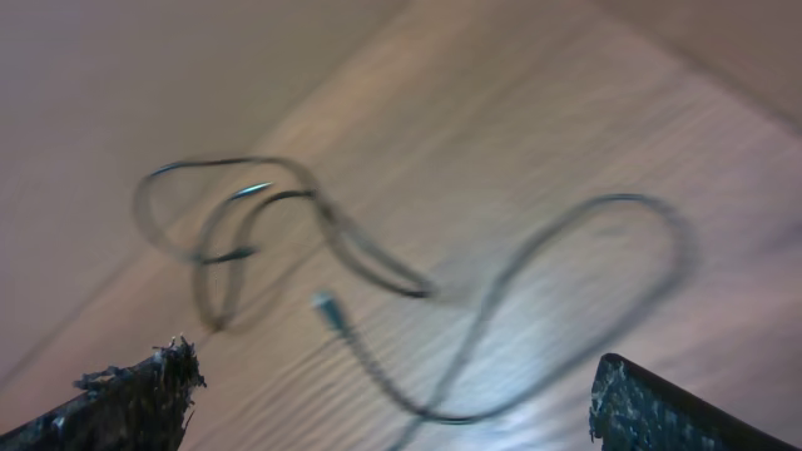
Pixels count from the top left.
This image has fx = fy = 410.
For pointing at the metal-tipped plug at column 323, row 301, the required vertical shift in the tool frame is down.
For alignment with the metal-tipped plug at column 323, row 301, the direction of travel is left.
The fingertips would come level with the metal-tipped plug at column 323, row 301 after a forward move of 23.0 cm.
